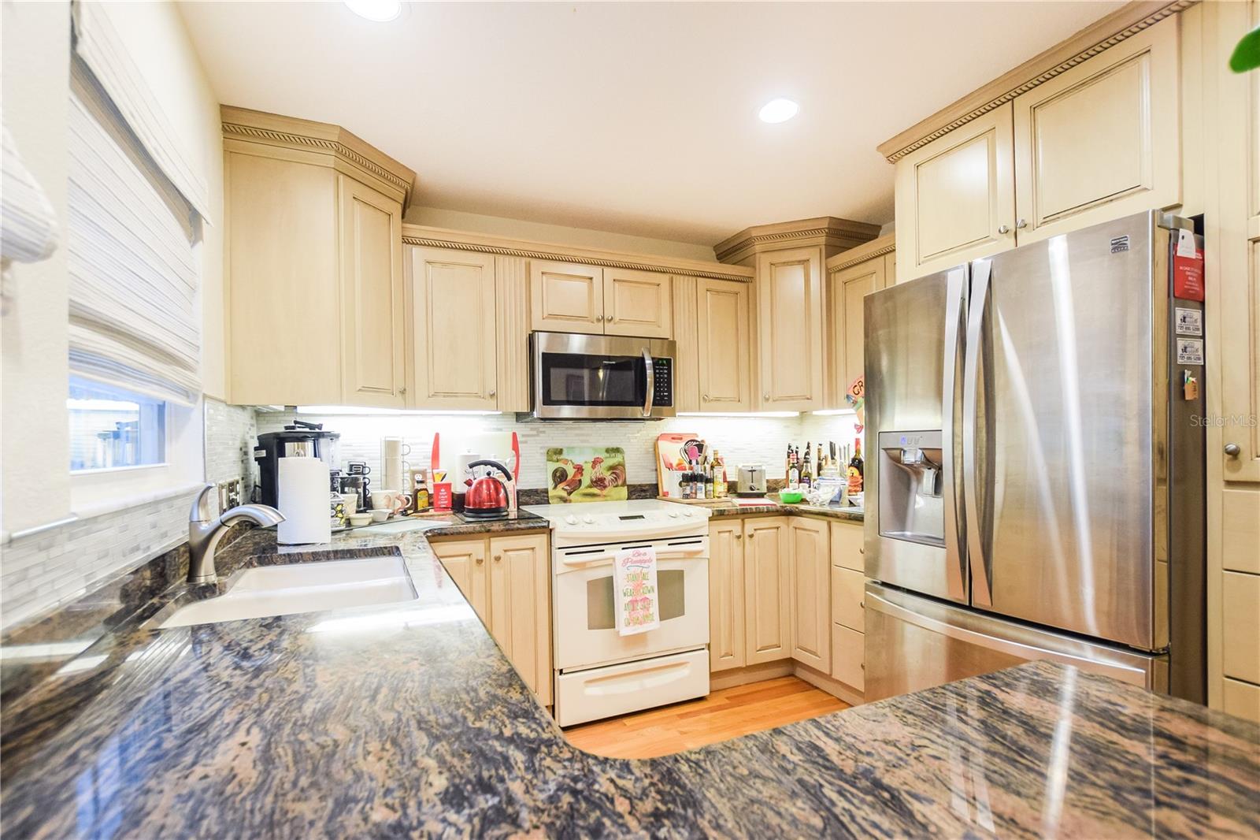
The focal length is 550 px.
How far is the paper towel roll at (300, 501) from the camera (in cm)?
186.1
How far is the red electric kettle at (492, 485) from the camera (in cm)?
260.4
